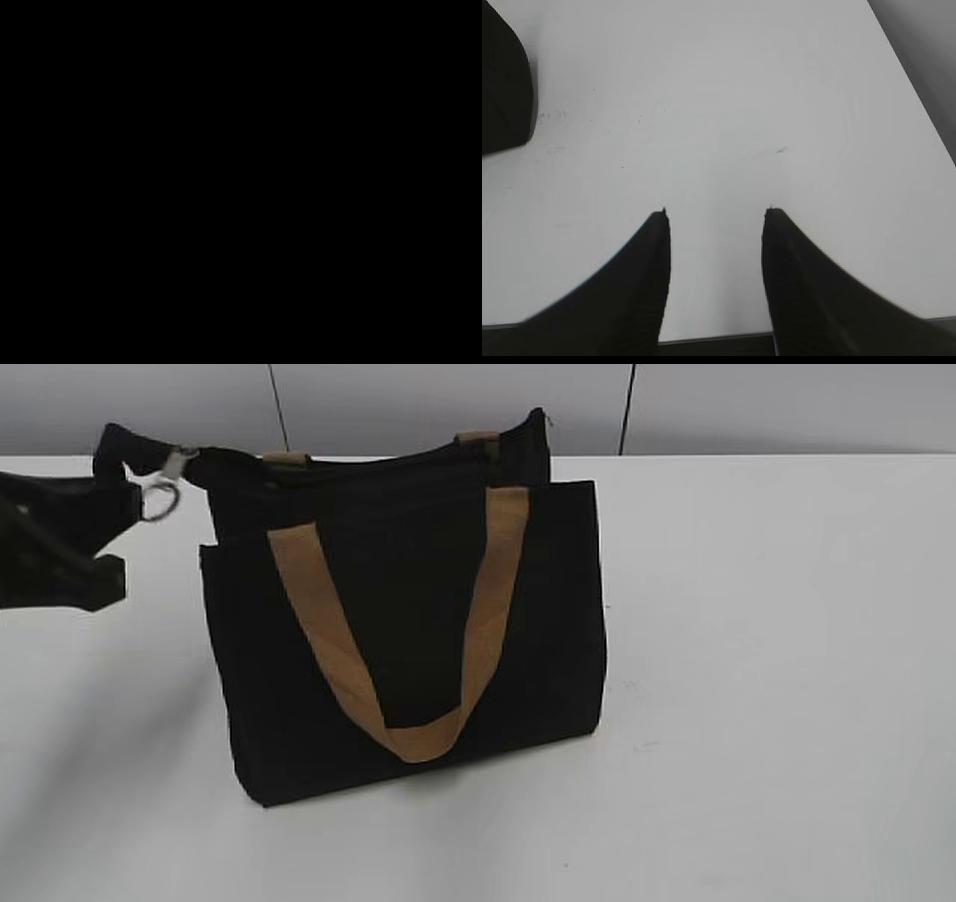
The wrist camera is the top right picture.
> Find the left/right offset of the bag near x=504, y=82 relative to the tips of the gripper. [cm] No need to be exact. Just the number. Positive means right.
-22
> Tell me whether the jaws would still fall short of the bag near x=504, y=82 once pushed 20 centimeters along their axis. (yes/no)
yes
